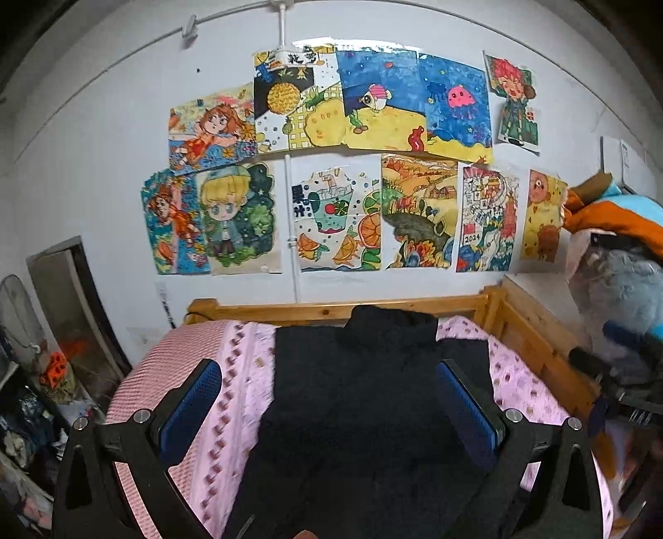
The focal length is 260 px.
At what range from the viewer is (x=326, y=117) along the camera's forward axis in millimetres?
591

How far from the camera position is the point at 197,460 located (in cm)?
31.8

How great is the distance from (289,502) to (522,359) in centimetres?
77.4

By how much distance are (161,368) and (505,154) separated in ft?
3.694

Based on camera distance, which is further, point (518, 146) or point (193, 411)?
point (518, 146)

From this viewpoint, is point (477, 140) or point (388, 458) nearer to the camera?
point (388, 458)

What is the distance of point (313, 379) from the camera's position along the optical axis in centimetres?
48.0

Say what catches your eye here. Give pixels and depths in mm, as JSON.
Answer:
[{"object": "wall", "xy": [331, 289], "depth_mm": 834}, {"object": "pink dotted sheet", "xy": [249, 373], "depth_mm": 477}, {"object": "large black jacket", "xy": [365, 406], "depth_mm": 438}]

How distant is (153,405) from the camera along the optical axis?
343 mm

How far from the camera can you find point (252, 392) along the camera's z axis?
454mm

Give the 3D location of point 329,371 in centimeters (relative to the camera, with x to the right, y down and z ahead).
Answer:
(0.4, 17.1, 50.8)

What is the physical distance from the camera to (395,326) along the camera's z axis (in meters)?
0.597

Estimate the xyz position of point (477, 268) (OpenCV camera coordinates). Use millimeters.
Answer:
(537, -70, 801)

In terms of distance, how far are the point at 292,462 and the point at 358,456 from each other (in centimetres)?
10.7

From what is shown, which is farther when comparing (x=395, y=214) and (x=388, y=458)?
(x=395, y=214)

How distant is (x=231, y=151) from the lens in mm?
632

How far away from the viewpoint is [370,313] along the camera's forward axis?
612 mm

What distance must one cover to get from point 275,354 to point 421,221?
0.569 meters
